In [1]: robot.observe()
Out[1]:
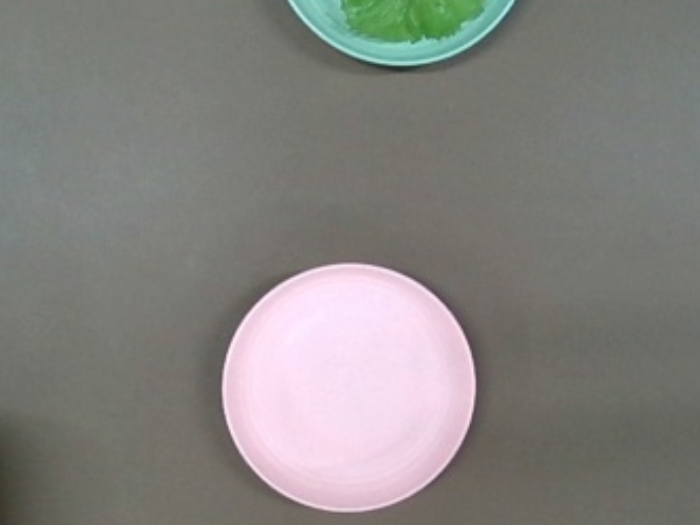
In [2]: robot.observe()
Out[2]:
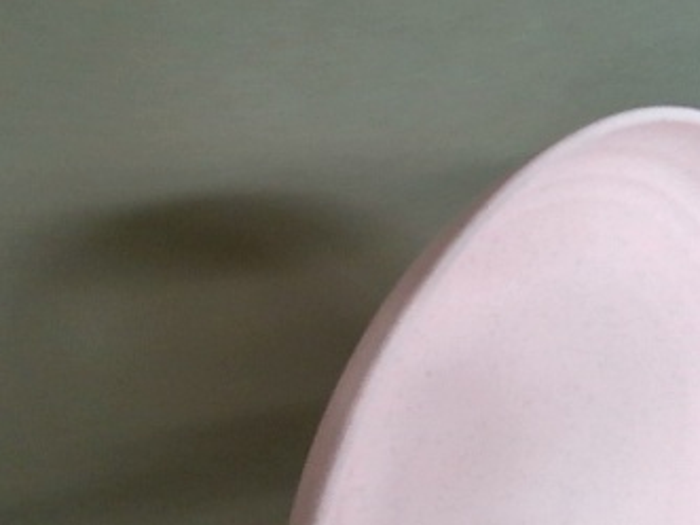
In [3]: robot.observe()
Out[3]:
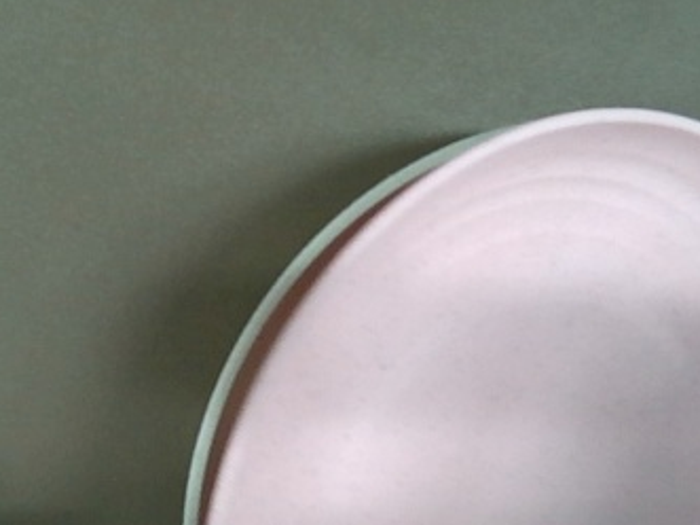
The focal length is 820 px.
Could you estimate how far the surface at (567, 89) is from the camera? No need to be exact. 214 mm
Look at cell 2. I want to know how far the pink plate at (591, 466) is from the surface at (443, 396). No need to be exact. 56 mm
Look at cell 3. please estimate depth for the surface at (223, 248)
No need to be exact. 195 mm
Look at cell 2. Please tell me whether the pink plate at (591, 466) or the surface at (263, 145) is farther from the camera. the surface at (263, 145)
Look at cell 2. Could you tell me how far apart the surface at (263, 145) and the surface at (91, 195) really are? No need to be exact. 55 mm
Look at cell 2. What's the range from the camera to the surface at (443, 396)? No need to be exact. 173 mm
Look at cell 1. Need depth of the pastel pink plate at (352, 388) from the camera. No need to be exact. 658 mm
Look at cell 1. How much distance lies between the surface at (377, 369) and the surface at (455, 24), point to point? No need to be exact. 271 mm
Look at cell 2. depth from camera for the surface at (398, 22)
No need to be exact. 280 mm
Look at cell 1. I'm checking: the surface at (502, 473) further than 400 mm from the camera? yes
